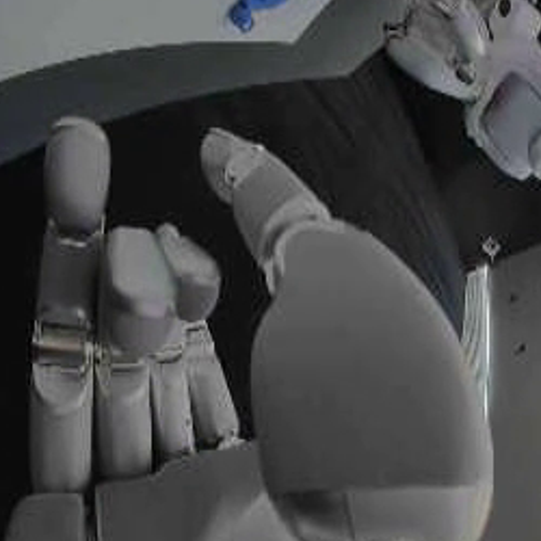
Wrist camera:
which nearer the point at <180, 20> or the point at <466, 176> ... the point at <180, 20>
distance from camera to the point at <470, 172> ... 228 cm
larger camera distance the point at <457, 163> or the point at <9, 78> ... the point at <457, 163>
nearer item, the point at <141, 74> vs the point at <198, 78> ... the point at <141, 74>
true distance the point at <180, 20> to the point at <466, 176> ... 288 cm
